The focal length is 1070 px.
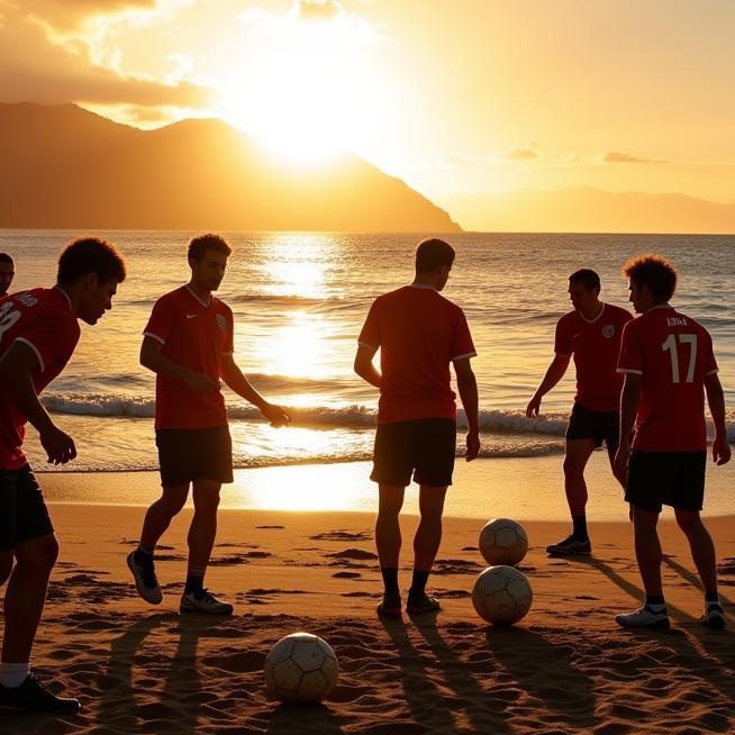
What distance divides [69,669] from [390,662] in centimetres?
170

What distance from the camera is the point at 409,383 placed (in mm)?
6575

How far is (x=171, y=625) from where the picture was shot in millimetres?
6526

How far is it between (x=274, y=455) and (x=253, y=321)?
976 inches

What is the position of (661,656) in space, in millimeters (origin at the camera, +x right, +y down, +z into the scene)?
(1608, 1580, 6048)

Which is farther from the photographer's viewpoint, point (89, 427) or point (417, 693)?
point (89, 427)

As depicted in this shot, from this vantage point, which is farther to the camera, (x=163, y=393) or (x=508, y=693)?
(x=163, y=393)

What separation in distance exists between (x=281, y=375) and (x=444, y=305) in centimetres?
1545

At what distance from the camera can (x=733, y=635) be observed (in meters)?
6.50

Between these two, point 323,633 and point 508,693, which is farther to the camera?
point 323,633

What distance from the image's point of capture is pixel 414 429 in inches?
260

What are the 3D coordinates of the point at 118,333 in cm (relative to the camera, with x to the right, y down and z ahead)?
(-712, -98, 3022)

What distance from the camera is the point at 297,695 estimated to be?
512 cm

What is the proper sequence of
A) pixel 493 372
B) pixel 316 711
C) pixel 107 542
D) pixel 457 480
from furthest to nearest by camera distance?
pixel 493 372 > pixel 457 480 > pixel 107 542 > pixel 316 711

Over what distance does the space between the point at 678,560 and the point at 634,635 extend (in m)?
2.48

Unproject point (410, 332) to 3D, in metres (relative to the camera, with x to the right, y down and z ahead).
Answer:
(0.26, -0.22, 6.53)

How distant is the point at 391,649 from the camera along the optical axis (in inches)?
243

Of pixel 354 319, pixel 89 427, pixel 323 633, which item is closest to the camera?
pixel 323 633

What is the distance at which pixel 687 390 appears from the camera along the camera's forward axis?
248 inches

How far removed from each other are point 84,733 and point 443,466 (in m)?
2.72

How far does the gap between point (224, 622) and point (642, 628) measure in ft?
8.30

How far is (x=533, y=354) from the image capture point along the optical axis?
1061 inches

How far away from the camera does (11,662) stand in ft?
16.0
